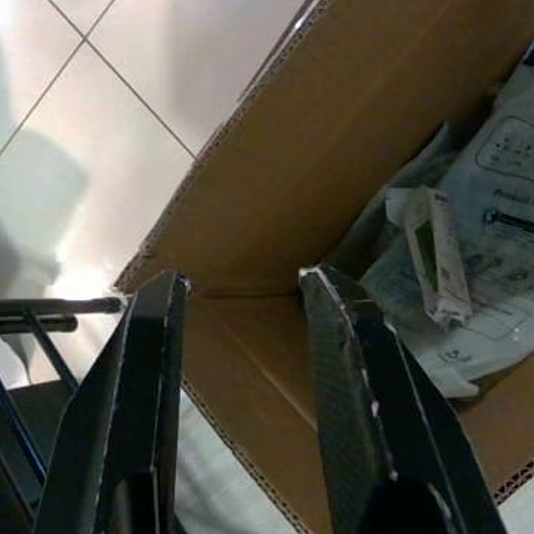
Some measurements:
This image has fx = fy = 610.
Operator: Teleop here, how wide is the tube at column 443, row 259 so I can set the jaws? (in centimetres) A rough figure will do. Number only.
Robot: 4
